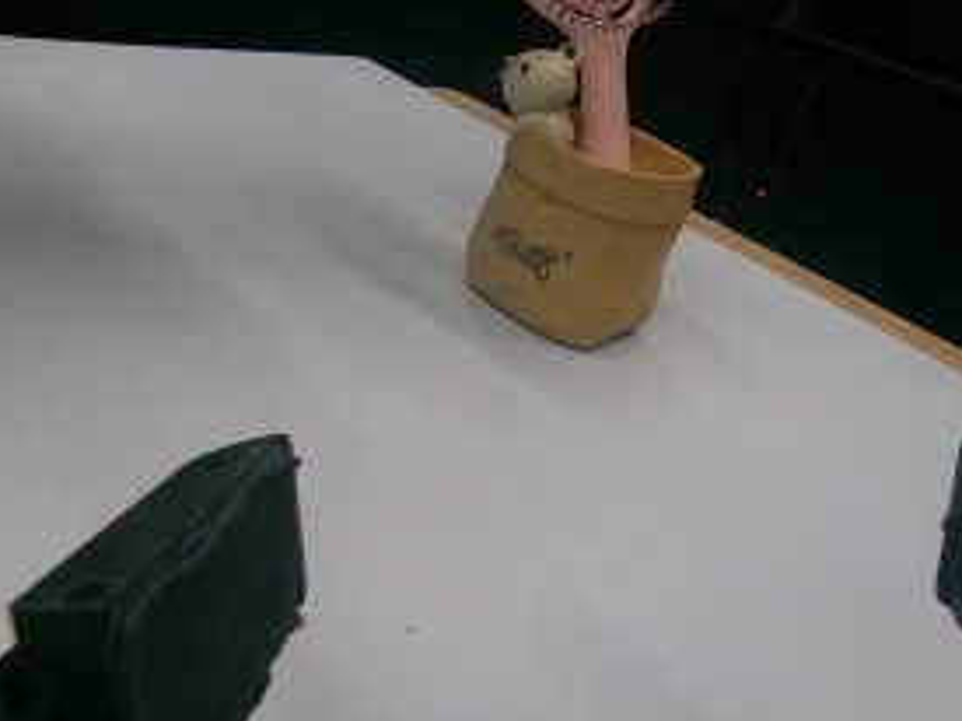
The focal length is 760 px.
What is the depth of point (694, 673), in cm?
19.4
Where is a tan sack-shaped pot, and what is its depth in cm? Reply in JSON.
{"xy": [582, 218], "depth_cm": 28.8}
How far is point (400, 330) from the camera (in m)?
0.296
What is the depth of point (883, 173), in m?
1.601
